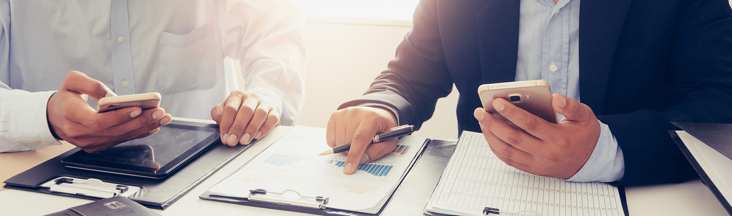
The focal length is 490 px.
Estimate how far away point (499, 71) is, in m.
0.862
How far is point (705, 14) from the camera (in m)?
0.716
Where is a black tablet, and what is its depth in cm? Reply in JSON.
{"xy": [148, 153], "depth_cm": 66.6}
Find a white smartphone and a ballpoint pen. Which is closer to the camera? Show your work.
White smartphone: pixel (520, 97), depth ≈ 52.1 cm
Ballpoint pen: pixel (375, 138), depth ≈ 65.3 cm
Depths: 52.1 < 65.3
Closer: white smartphone
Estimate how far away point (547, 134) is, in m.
0.539
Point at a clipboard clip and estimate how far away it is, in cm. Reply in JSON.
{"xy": [89, 187], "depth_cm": 58.1}
